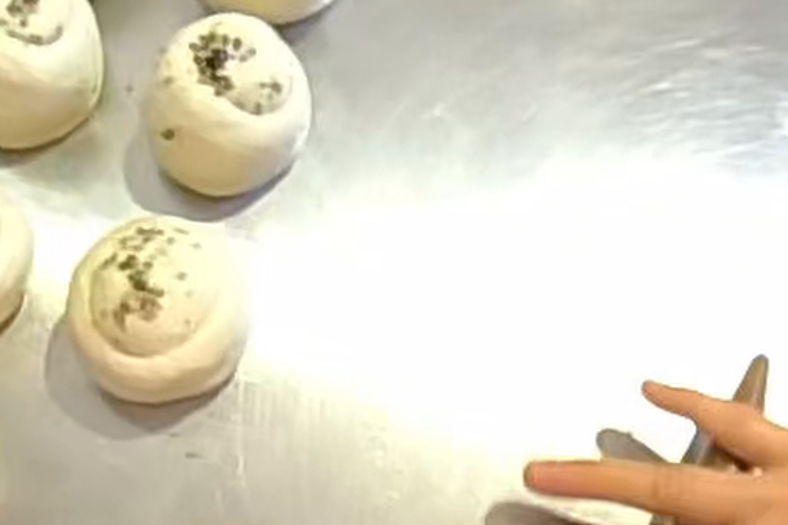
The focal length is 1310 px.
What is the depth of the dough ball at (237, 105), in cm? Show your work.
Opposite edges: (227, 12), (227, 199)
Real span ≈ 7.1 cm
Span in pixels = 199 − 12 = 187 px
Distance from the camera = focal length × real span ÷ span in pixels = 1310 × 7.1 ÷ 187 = 49.7 cm
